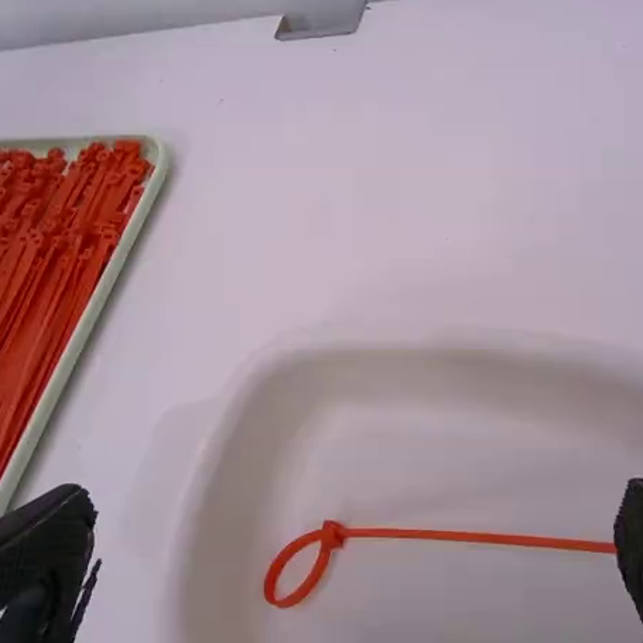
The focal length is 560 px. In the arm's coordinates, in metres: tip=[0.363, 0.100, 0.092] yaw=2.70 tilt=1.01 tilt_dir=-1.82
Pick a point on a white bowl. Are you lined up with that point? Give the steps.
White bowl: at (228, 431)
Going straight down, the gripper lands at: (463, 574)
Offset right in the picture ≈ -0.080 m
Offset up in the picture ≈ 0.050 m
Picture right, in the arm's axes = (cos(yaw), sin(yaw)) = (cos(2.70), sin(2.70)) = (-0.904, 0.427)
Picture up, in the arm's axes = (-sin(yaw), cos(yaw)) = (-0.427, -0.904)
Move = offset right * picture right + offset up * picture up = -0.080 * (-0.904, 0.427) + 0.050 * (-0.427, -0.904) = (0.051, -0.079) m
New position = tip + move = (0.363, 0.100) + (0.051, -0.079) = (0.414, 0.021) m
Distance to move = sqrt(0.051^2 + (-0.079)^2) = 0.094 m
Lined up (within 0.02 m)? 0.094 >= 0.02, so no
